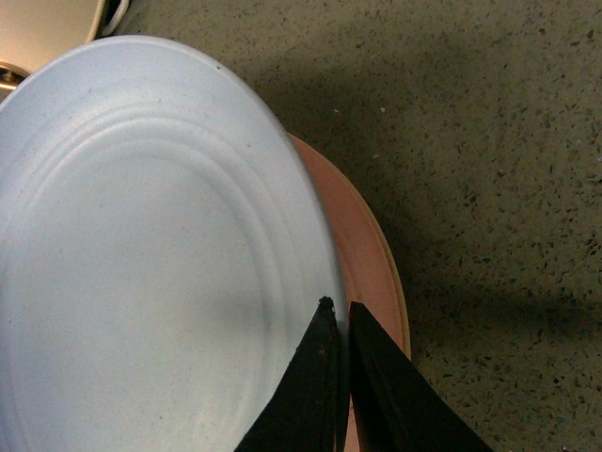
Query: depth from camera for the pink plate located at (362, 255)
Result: 5.8in
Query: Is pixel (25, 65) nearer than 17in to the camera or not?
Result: yes
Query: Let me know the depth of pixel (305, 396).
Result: 2.6in
